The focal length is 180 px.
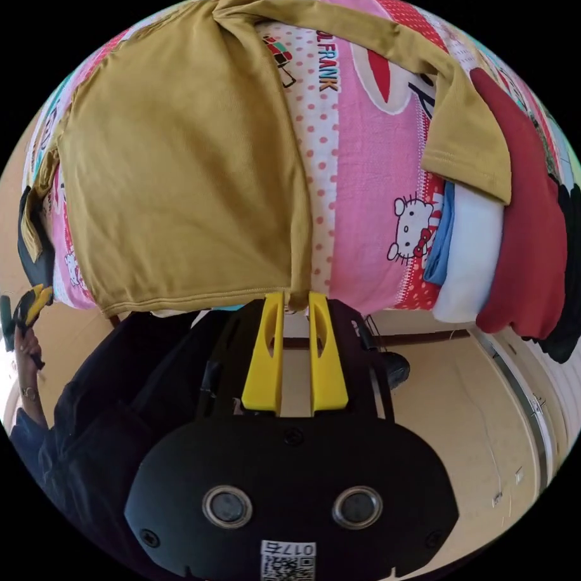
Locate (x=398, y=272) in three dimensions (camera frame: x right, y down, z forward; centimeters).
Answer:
(17.9, -3.2, 26.4)

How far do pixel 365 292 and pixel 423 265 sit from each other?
0.118 m

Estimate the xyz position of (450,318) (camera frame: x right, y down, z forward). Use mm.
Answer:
(280, 45, 233)

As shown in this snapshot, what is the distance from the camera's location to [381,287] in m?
0.279

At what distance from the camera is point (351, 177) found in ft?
0.673

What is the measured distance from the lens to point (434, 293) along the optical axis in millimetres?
284

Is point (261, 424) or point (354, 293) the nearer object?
point (261, 424)

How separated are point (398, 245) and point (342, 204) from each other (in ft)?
0.353

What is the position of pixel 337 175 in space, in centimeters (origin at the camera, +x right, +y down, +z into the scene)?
(6.2, -15.4, 20.5)

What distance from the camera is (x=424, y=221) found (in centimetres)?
22.3

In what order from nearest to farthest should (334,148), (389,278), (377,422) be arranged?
1. (377,422)
2. (334,148)
3. (389,278)

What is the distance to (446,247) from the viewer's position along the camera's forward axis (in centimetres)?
22.1

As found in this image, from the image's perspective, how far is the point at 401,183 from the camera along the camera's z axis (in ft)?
0.659

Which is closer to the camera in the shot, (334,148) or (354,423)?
(354,423)

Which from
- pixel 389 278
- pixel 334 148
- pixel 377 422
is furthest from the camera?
pixel 389 278

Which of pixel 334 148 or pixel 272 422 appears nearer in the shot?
pixel 272 422

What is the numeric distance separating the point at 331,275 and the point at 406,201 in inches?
6.46

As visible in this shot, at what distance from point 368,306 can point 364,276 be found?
66 millimetres

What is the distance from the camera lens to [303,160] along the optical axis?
0.199 metres

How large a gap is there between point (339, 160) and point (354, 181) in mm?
35

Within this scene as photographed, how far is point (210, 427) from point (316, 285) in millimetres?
249

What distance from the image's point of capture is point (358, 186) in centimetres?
21.0

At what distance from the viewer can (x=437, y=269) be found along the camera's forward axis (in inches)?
9.49
